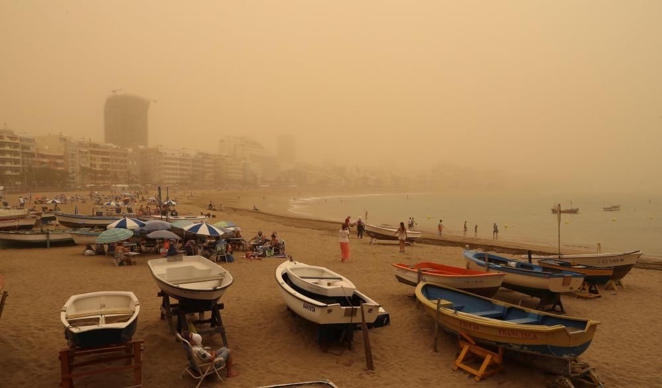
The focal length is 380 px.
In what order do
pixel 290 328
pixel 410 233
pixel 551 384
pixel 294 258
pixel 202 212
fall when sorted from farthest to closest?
pixel 202 212
pixel 410 233
pixel 294 258
pixel 290 328
pixel 551 384

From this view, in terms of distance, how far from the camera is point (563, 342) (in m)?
6.27

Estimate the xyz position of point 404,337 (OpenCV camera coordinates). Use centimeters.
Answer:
(164, 322, 850)

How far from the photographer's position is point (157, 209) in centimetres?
3616

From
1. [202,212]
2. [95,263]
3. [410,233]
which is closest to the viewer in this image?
[95,263]

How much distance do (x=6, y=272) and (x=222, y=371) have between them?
35.8ft

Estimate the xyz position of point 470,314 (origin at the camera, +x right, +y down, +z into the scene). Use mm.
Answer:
(2789, 2411, 7578)

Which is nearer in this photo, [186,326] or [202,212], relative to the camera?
[186,326]

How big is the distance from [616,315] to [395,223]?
38.5 metres

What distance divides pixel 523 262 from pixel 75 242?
777 inches

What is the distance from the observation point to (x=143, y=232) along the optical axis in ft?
53.4

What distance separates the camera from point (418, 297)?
348 inches

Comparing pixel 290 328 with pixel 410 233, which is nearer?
pixel 290 328

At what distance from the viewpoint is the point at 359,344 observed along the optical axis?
8.01 meters

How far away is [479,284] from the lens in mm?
9789

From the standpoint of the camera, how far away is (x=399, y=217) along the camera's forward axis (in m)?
59.5

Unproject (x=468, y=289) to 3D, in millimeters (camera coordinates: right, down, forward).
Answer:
(3580, 2501, 9867)

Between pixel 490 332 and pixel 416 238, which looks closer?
pixel 490 332

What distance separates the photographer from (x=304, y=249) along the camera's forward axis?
1980cm

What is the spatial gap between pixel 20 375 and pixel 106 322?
142cm

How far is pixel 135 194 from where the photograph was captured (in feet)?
233

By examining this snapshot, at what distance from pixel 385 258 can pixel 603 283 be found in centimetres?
821

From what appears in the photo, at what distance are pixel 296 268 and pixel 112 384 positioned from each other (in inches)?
188
